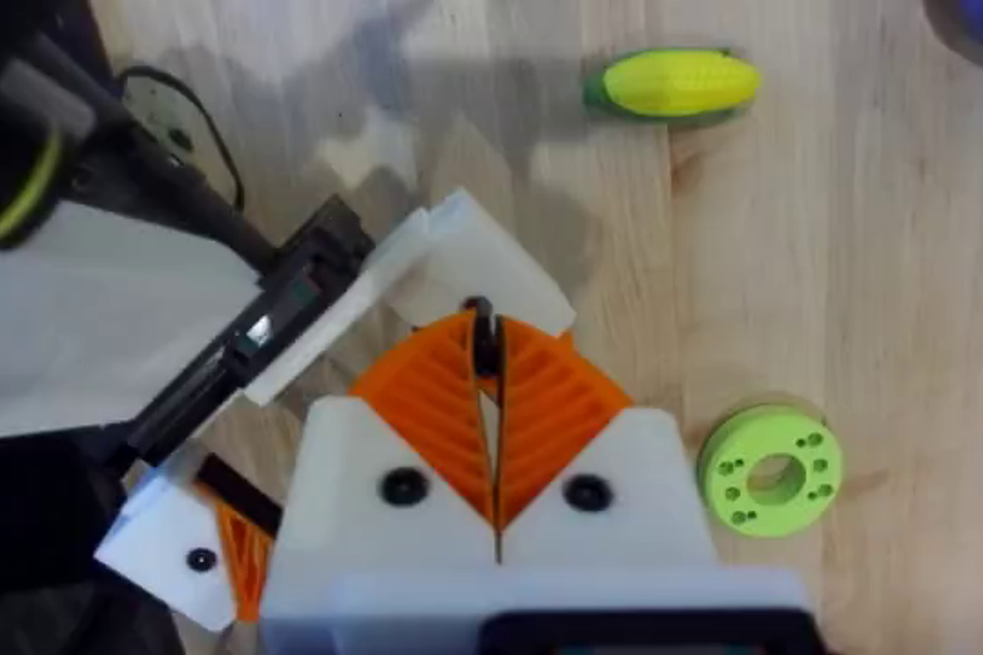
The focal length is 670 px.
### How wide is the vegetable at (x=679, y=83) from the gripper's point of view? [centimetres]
3.5cm

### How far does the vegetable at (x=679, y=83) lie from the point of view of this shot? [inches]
13.2in

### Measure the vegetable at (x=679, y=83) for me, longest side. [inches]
3.6in

